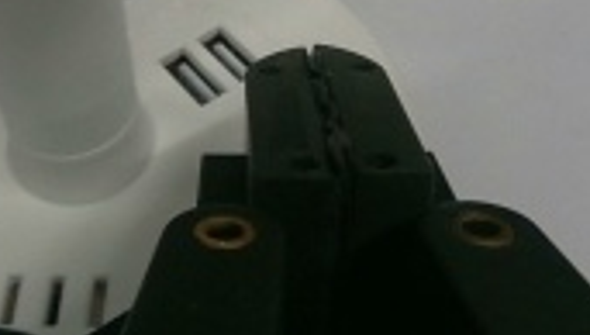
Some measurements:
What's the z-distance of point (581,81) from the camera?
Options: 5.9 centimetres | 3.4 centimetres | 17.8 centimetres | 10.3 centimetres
17.8 centimetres

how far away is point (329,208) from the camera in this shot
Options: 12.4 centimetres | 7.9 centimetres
7.9 centimetres

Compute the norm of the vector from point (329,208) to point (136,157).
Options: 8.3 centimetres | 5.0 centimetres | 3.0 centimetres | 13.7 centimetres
5.0 centimetres

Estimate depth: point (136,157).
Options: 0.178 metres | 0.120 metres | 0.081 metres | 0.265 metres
0.120 metres

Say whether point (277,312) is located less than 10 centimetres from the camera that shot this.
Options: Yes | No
Yes

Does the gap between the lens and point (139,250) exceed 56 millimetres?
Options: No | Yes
Yes

